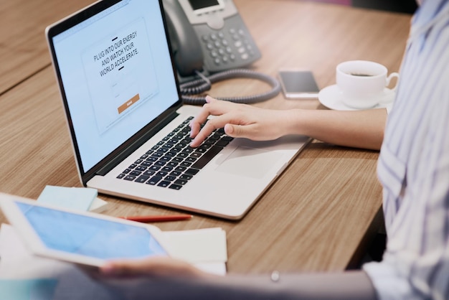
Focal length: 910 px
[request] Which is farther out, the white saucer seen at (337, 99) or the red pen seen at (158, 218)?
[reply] the white saucer
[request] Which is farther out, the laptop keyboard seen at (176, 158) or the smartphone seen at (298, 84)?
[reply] the smartphone
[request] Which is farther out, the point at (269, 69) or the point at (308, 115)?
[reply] the point at (269, 69)
